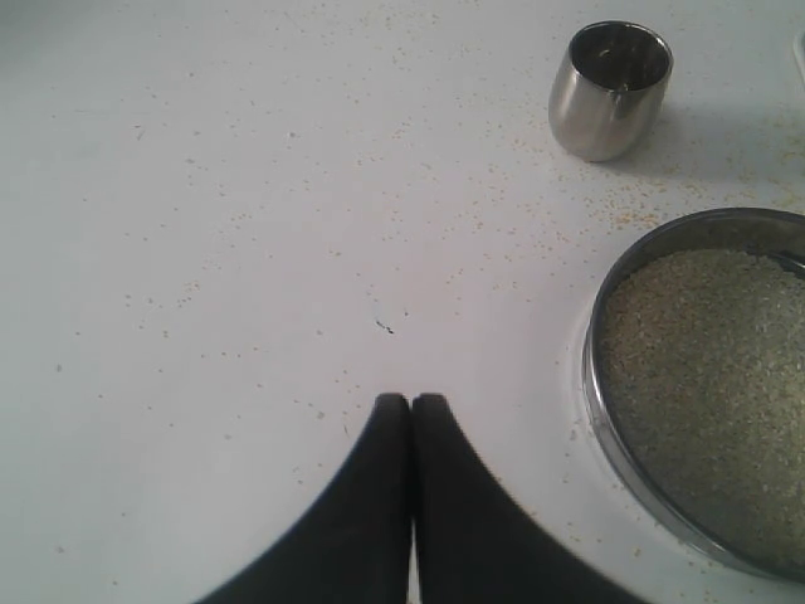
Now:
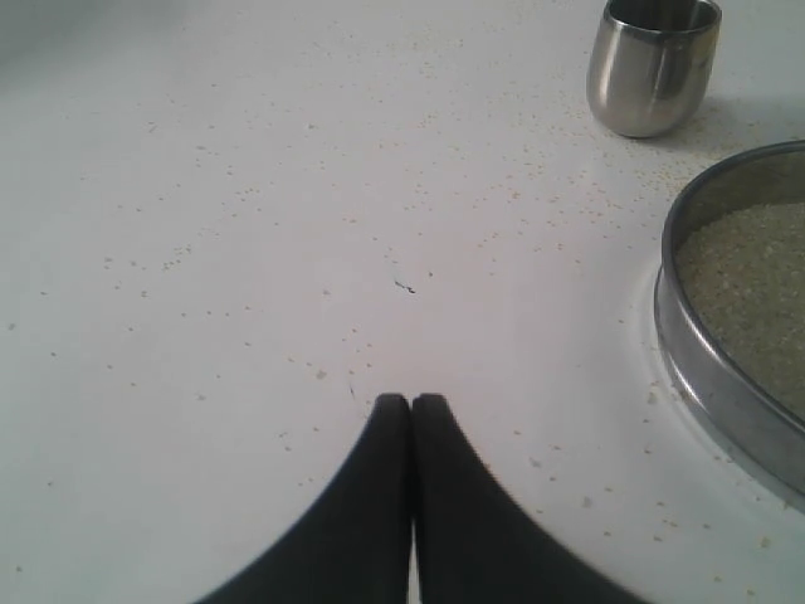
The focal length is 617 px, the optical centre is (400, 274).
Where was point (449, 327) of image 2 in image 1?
[421, 369]
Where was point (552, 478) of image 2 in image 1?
hidden
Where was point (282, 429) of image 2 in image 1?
[293, 465]
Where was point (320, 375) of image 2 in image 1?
[319, 416]
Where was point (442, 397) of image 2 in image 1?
on the gripper
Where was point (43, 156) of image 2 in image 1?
[40, 169]
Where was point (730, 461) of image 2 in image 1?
[623, 489]
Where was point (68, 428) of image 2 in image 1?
[126, 466]
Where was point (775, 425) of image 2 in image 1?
[649, 492]
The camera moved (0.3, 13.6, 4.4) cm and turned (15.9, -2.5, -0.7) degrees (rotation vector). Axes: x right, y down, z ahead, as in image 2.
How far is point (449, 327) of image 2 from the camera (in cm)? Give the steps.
Same point in image 1: (421, 369)
Lens distortion: small
With the camera's turn undone = (421, 369) rotated by (-15.9, 2.5, 0.7) degrees = (449, 558)
Parallax in y = 558 - 327 = 231 px
Pixels from centre = 558 - 274 = 284 px
Depth = (focal length · move down - pixels from centre · move ahead) / parallax = (617 · 13.6 - 284 · 4.4) / 231 = (8391.2 - 1249.6) / 231 = 7141.6 / 231 = 30.9 cm
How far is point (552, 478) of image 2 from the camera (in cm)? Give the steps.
Same point in image 1: hidden, so can't triangulate
Depth ≈ 25.0 cm
